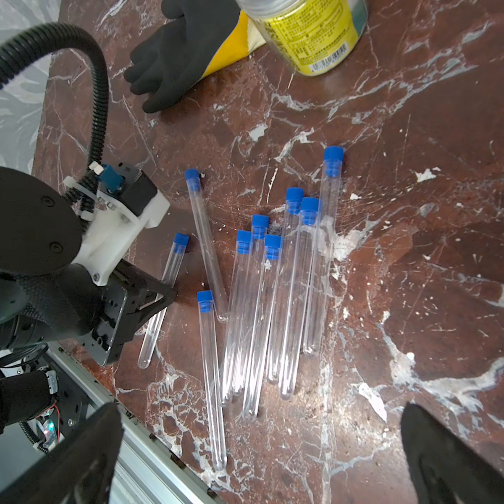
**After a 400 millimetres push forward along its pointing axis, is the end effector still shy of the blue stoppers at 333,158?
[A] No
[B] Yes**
[A] No

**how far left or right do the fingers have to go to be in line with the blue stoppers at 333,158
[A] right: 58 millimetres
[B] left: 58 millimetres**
[A] right: 58 millimetres

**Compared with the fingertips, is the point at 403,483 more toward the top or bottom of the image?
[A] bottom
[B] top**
[A] bottom

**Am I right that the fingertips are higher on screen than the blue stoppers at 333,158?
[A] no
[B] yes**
[A] no

